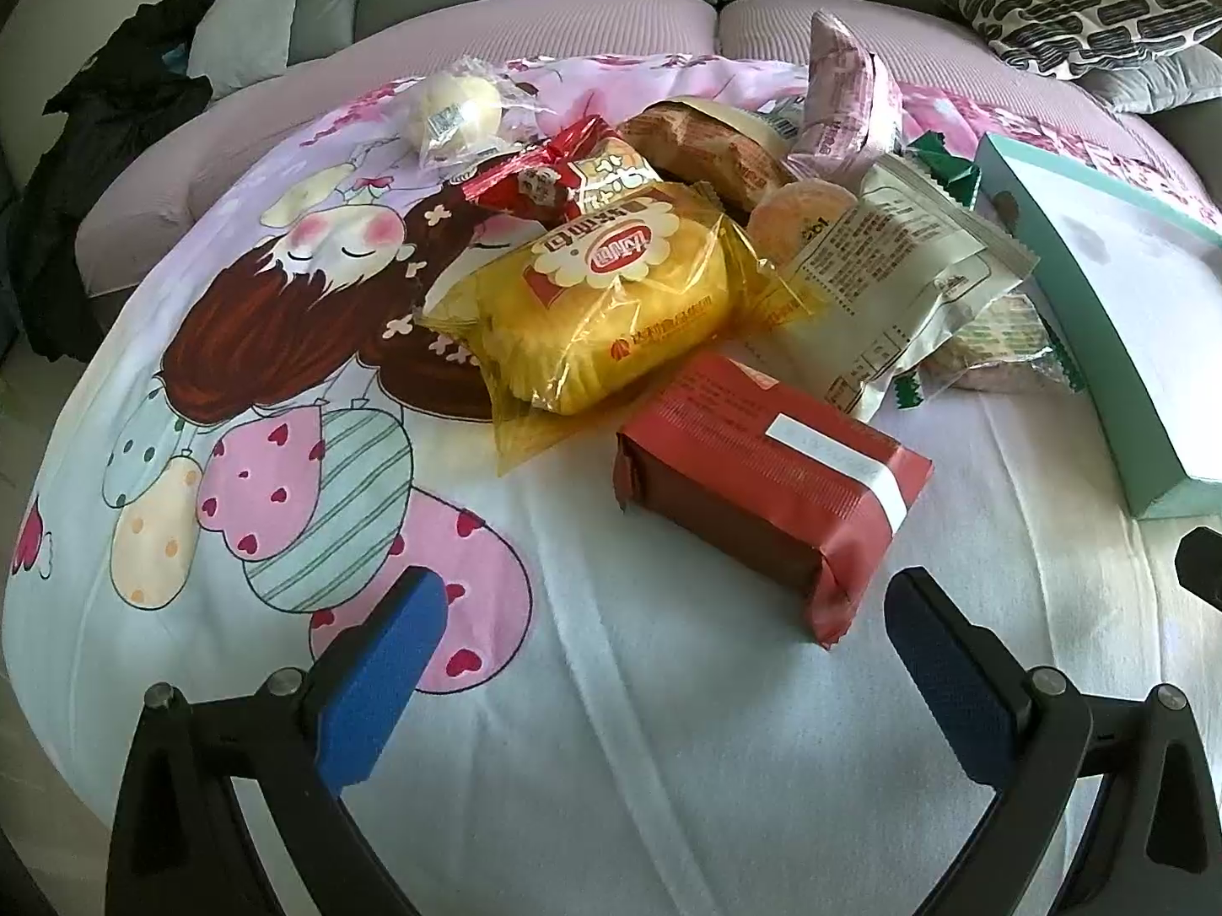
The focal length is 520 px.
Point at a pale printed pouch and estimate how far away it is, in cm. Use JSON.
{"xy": [905, 281], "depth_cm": 12.8}
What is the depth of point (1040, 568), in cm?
11.9
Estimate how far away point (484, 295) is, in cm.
13.1
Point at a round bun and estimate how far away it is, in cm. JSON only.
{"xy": [455, 113], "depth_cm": 21.4}
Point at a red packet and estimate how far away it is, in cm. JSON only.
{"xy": [767, 488], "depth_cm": 11.5}
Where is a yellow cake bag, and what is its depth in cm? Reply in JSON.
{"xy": [593, 311], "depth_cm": 12.7}
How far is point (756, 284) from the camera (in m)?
0.141
